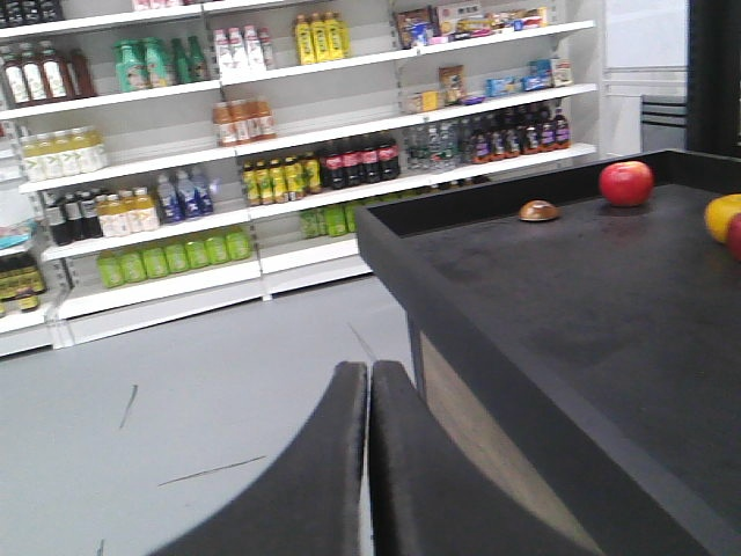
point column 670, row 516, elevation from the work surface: 2 in
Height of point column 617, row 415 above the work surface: 0 in
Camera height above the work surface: 13 in
